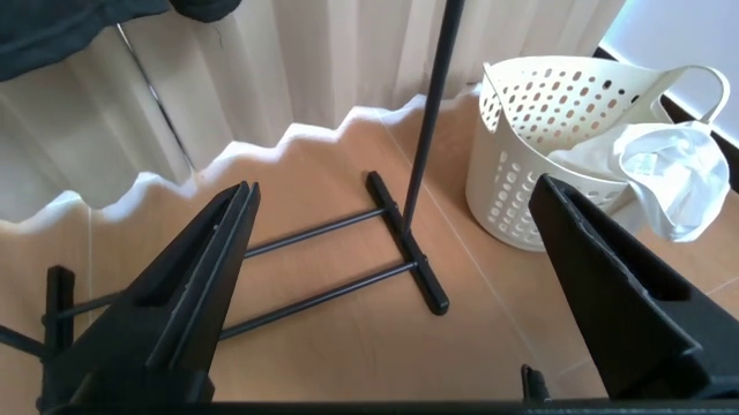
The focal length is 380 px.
### Let me know how far beyond pixel (405, 382) pixel (726, 229) sits along the viewing direction. Use centimetres.
Approximately 23.9 centimetres.

### Let me know how far beyond pixel (370, 353) pixel (134, 242) sits along the viewing direction. Use centimetres.
Approximately 12.4 centimetres.

### Let me know how far beyond pixel (432, 341) pixel (472, 213) sits along the viewing direction. Use centimetres.
Approximately 18.2 centimetres.

### What's the camera depth reading for pixel (389, 263), in centimetres?
Approximately 89.3 centimetres.

